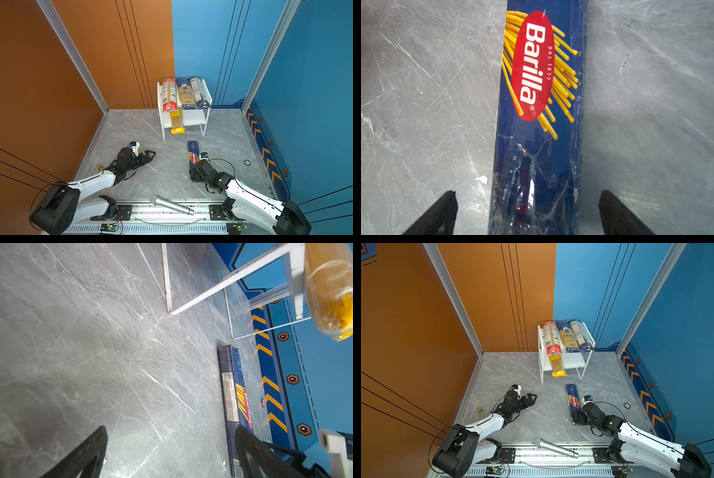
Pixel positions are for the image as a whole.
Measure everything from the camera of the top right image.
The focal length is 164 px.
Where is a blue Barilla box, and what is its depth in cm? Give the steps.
Pixel: (542, 66)
Endpoints: (498, 108), (582, 112)
Span in the image = √((582 - 498)² + (112 - 108)²) = 84 px
Actual span ≈ 6.3 cm
Distance from the camera = focal length × actual span / span in the image = 164 × 6.3 / 84 = 12.3 cm
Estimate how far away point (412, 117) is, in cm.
20.1
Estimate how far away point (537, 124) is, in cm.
11.4
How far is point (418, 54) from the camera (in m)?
0.215
